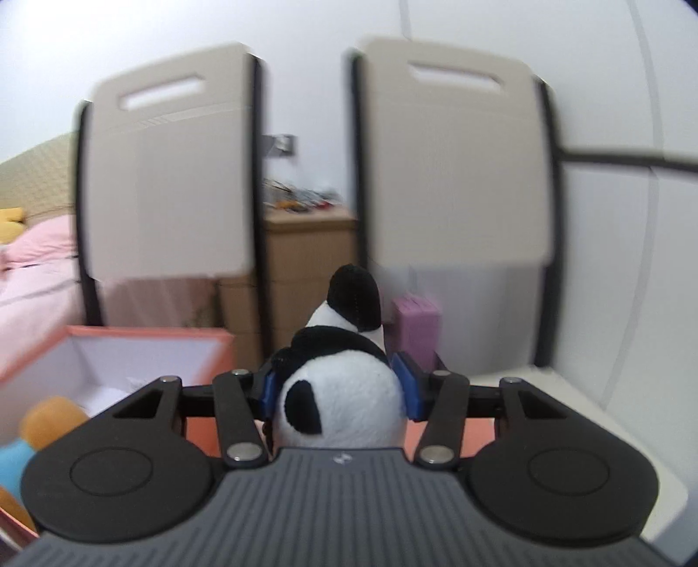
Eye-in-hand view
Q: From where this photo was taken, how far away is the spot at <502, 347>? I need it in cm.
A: Estimated at 68.0 centimeters.
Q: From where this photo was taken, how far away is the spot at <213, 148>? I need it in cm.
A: Estimated at 38.4 centimeters.
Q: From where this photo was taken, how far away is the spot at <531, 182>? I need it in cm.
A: Estimated at 41.2 centimeters.
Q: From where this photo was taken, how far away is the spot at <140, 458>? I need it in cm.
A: Estimated at 4.7 centimeters.
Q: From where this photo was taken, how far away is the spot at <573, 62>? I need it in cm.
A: Estimated at 32.3 centimeters.
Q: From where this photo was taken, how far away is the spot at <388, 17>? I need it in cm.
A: Estimated at 103.3 centimeters.
